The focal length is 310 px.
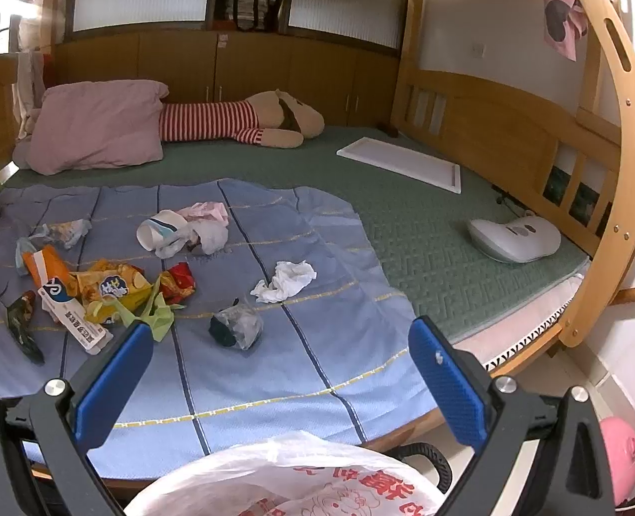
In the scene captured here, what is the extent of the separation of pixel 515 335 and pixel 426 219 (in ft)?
1.31

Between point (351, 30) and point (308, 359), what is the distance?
169.0 centimetres

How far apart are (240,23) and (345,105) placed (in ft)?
2.44

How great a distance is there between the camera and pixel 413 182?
3.311ft

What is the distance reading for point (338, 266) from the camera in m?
0.54

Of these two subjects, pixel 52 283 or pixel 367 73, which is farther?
pixel 367 73

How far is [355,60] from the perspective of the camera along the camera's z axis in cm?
143.5

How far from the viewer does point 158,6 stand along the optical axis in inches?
37.51

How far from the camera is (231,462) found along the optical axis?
0.20 meters

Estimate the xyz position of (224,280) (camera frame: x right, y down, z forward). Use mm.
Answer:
(-146, 37, 471)

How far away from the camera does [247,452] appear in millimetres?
205

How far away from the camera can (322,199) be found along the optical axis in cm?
74.9

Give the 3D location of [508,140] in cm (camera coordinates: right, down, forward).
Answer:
(82.3, -46.5, 104.8)

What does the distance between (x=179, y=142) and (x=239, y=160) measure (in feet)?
1.03

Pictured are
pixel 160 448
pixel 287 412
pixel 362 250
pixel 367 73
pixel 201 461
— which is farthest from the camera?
pixel 367 73

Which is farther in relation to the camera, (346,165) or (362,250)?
(346,165)

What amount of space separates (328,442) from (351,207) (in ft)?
1.93

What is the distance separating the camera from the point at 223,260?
510 millimetres

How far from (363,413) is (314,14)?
66.97 inches

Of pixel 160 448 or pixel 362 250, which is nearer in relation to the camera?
pixel 160 448

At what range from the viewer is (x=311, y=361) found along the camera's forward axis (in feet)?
1.25

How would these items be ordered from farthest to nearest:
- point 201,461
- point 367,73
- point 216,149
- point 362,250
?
point 367,73
point 216,149
point 362,250
point 201,461

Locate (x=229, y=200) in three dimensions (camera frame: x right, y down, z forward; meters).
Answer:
(-0.204, -0.133, 0.691)
